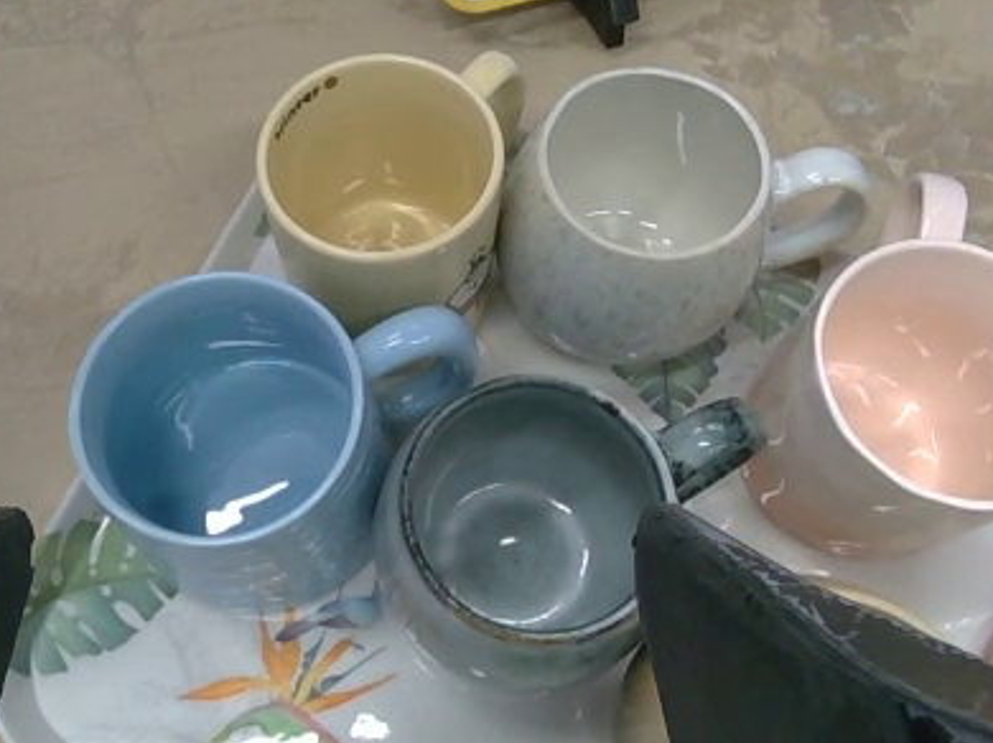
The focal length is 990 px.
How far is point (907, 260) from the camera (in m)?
0.314
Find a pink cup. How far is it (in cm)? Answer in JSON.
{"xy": [935, 405], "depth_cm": 34.9}
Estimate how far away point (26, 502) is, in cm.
38.4
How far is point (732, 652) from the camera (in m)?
0.110
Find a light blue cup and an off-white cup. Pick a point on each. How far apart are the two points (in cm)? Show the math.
Light blue cup: pixel (227, 421), depth ≈ 37.1 cm
Off-white cup: pixel (385, 146), depth ≈ 36.3 cm
Difference across the image ≈ 11.7 cm
Depth difference = 37.1 - 36.3 = 0.8 cm
Straight-line distance = √(difference across the image² + depth difference²) = √(11.7² + 0.8²) = 11.7 cm
